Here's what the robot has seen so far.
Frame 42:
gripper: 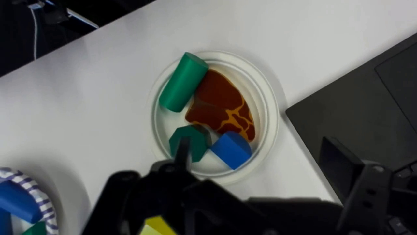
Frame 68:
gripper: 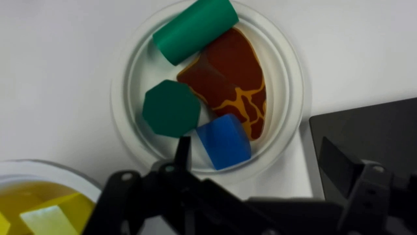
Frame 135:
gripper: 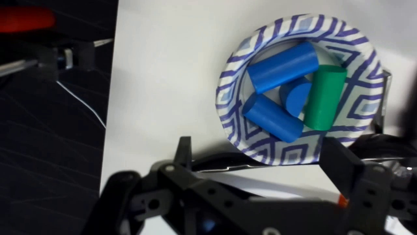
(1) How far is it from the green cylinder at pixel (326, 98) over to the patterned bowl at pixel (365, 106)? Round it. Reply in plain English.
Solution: Roughly 4 centimeters.
